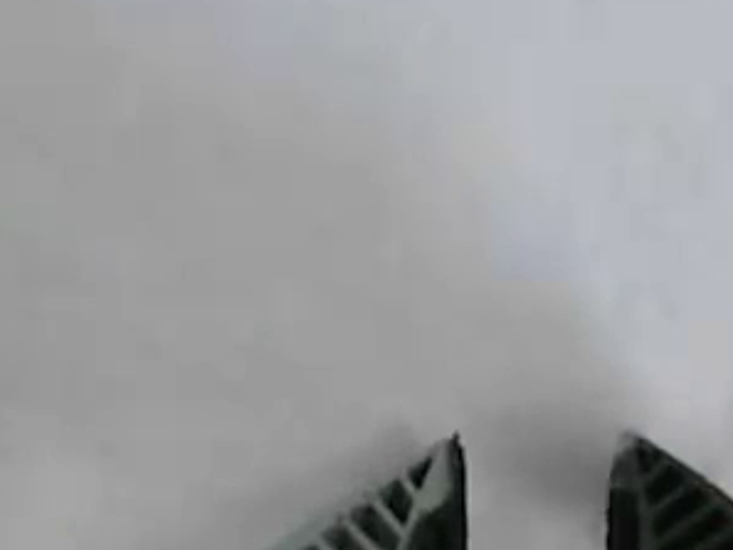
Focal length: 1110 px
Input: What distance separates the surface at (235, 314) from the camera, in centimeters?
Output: 13.2
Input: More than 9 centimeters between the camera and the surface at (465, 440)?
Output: Yes.
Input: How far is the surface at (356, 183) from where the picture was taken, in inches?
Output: 5.0
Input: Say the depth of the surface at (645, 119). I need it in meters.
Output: 0.120
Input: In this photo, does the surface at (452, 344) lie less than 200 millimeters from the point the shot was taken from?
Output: Yes.
